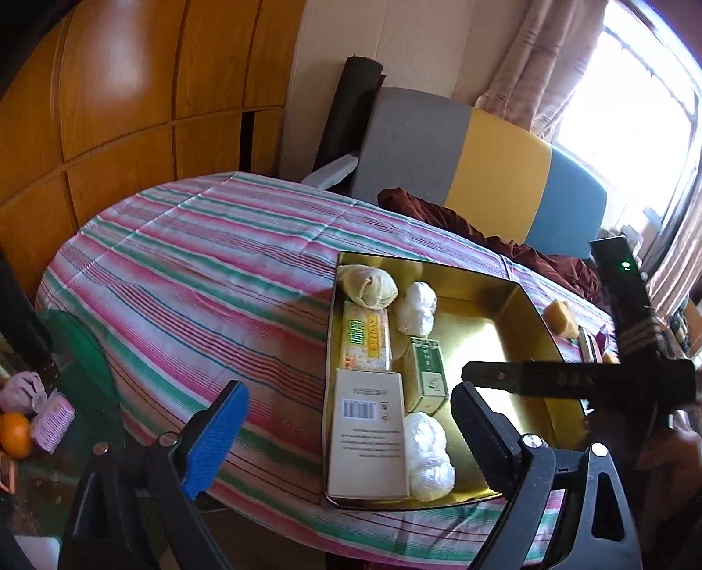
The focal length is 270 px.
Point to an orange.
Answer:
[16, 434]

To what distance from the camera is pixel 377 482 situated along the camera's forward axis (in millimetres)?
137

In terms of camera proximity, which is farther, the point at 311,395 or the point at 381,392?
the point at 311,395

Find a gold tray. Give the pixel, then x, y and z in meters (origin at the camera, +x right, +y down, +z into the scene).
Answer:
(533,314), at (0.254, 0.012, 0.307)

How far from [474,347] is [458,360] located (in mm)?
37

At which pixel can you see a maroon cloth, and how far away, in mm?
[461,224], 609 mm

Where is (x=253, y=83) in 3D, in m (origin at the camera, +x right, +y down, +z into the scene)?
(-0.393, -0.910, 0.771)

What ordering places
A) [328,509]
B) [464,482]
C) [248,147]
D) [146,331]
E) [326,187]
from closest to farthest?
[328,509] → [464,482] → [146,331] → [326,187] → [248,147]

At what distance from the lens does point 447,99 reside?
0.778 m

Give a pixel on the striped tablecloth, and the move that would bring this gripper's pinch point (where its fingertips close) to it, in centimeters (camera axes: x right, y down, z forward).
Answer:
(198, 281), offset (-19.7, -6.7, 18.2)

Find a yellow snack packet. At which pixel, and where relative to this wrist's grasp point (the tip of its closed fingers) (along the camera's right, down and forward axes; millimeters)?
[365,340], offset (17, -1, 132)

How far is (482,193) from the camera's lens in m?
0.891

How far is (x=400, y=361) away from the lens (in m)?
0.272

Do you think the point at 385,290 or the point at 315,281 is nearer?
the point at 385,290

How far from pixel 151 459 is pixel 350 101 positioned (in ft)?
4.060

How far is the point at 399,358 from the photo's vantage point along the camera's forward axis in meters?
0.277

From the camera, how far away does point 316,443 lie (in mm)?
202

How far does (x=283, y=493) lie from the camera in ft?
0.547

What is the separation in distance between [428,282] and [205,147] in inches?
35.44

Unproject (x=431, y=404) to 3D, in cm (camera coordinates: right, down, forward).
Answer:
(7.3, 8.7, 21.8)

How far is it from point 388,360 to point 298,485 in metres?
0.141

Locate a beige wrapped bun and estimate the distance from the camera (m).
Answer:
(367, 285), 0.274 m

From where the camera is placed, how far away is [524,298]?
1.083ft
